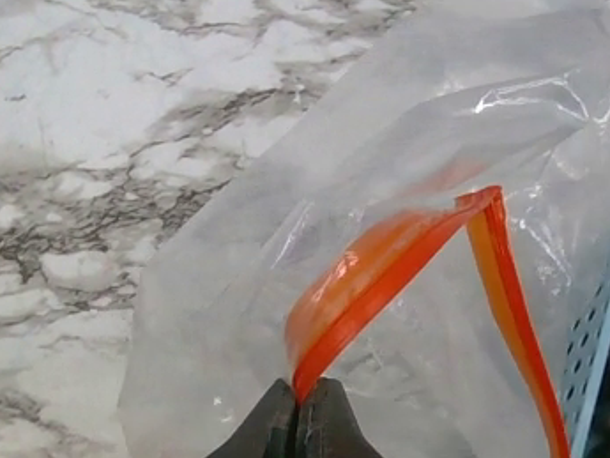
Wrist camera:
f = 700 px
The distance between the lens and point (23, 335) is 13.6 in.
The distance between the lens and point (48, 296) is 14.0 in.
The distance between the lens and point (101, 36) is 16.8 in.
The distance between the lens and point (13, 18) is 16.6 in.
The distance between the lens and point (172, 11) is 17.4 in.
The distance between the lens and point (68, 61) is 16.3 in.
